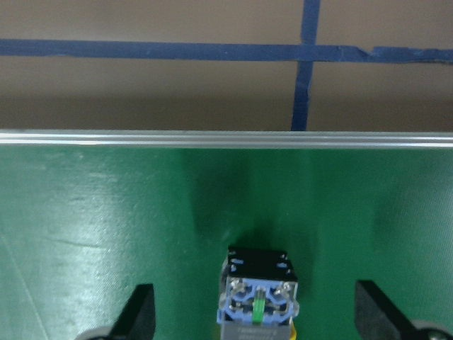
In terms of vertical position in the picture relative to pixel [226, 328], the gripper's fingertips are further up.
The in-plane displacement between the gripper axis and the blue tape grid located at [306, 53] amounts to 38 mm to the right and 125 mm up.
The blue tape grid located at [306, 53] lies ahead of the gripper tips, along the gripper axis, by 63 mm.
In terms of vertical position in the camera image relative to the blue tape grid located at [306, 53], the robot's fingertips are further down.
